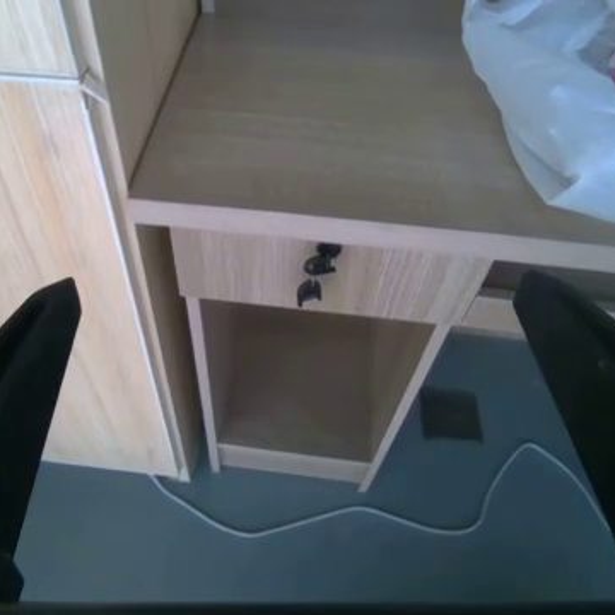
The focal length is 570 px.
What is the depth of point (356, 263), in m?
0.499
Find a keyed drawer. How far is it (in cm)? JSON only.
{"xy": [400, 284], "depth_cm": 51.8}
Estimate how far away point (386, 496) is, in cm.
98.3
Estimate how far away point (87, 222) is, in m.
0.465
